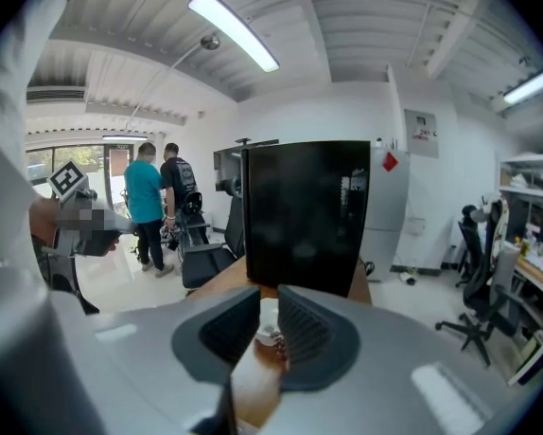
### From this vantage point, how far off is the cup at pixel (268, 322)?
26.9cm

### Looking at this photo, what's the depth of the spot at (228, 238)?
126.4cm

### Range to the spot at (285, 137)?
196.9cm

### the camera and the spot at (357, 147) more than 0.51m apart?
No

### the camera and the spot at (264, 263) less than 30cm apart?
No

